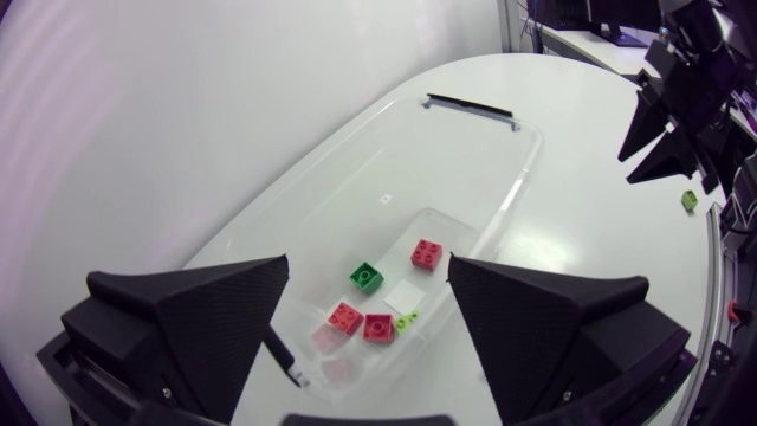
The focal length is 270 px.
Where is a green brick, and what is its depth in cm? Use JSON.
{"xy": [367, 278], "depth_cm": 33.3}
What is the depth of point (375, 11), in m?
0.609
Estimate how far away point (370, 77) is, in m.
0.692
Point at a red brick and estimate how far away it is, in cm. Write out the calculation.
Location: (428, 252)
Endpoints: (421, 269), (430, 241)
Size in the image = sqrt((430 - 421)^2 + (269 - 241)^2) = 29 px
Physical size ≈ 3.9 cm
Depth = focal length * physical size / size in the image = 270 * 3.9 / 29 = 36.3 cm
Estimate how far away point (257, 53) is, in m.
0.462
